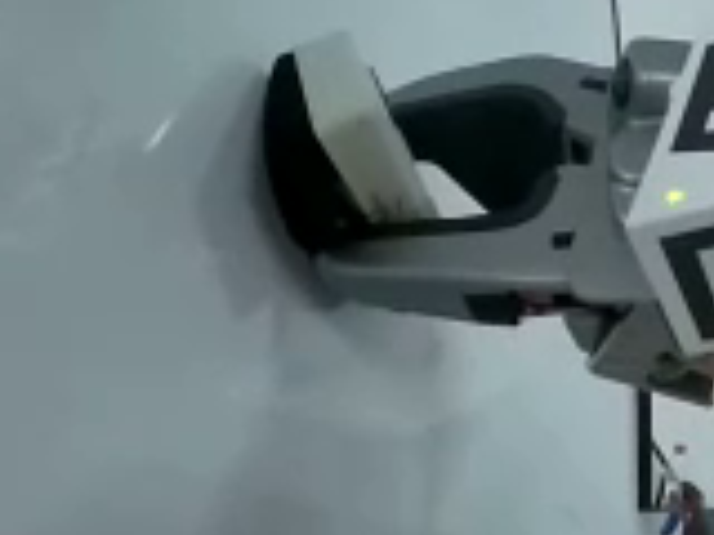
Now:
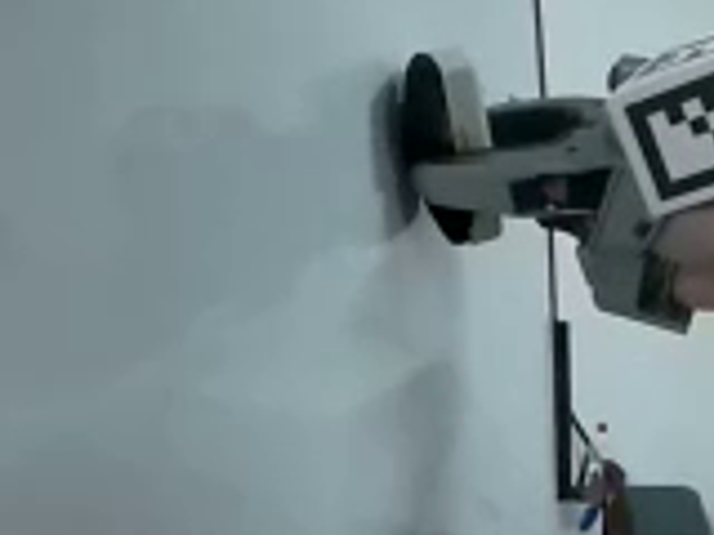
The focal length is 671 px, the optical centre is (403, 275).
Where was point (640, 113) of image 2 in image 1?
moved
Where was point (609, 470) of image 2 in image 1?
[687, 491]
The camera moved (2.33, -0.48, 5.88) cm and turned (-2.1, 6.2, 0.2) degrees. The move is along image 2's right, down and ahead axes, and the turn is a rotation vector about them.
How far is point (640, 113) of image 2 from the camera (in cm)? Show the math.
Same point in image 1: it moved, so can't triangulate
Depth ≈ 29.7 cm
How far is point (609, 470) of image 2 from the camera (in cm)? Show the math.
Same point in image 1: (687, 491)
Lens distortion: too large to triangulate
Depth ≈ 165.0 cm
